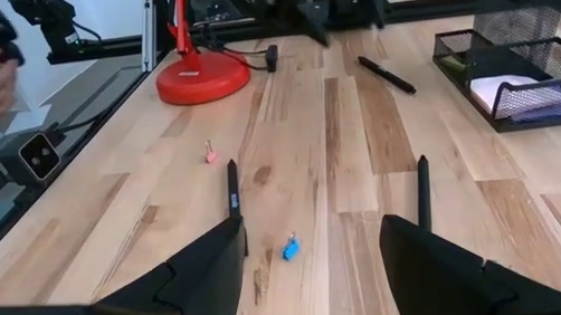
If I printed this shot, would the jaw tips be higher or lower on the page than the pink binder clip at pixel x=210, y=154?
lower
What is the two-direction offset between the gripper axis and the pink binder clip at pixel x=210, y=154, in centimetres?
left 9.9 centimetres and down 7.7 centimetres
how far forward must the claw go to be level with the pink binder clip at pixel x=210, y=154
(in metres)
0.301 metres
